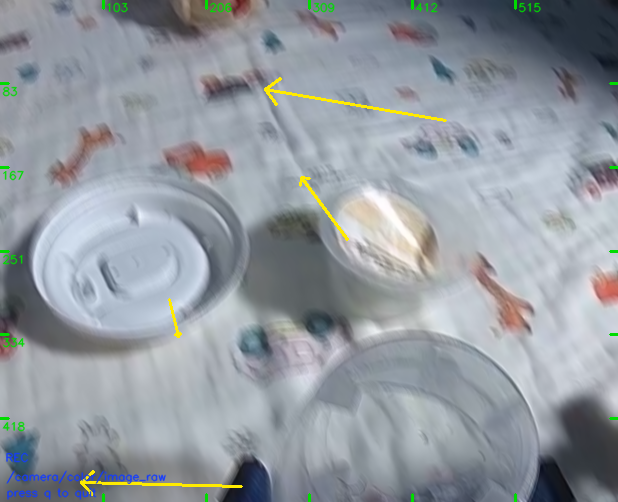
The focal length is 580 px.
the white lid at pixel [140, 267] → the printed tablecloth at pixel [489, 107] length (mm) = 268
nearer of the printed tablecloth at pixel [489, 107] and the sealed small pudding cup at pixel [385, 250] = sealed small pudding cup
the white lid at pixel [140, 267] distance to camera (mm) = 249
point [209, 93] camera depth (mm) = 363
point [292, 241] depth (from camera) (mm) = 278
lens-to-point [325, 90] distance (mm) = 376
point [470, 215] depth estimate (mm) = 307
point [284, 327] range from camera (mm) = 241
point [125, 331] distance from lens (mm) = 216
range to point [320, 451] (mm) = 101
